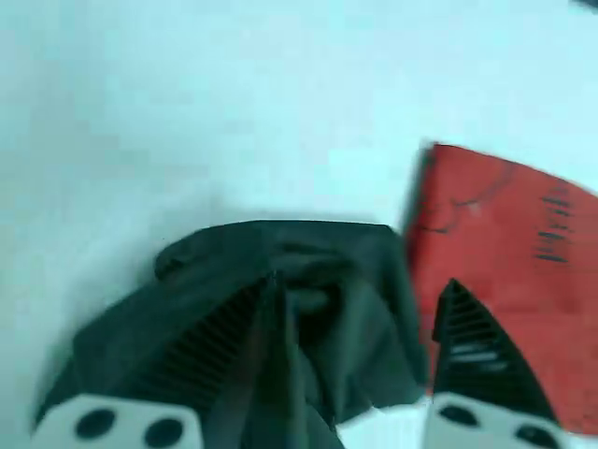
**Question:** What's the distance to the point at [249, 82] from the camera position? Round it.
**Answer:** 10 inches

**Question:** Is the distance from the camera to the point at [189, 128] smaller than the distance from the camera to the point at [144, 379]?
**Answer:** Nope

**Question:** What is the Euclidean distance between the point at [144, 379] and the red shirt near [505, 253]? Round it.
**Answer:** 9 inches

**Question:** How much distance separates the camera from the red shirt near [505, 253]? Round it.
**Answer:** 10 inches

